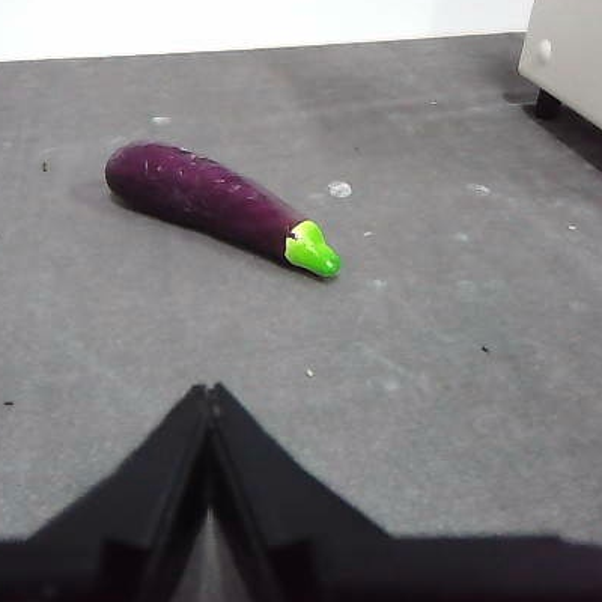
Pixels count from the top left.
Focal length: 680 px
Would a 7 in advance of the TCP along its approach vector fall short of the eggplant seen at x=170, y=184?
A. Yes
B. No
A
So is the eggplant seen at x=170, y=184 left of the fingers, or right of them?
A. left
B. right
A
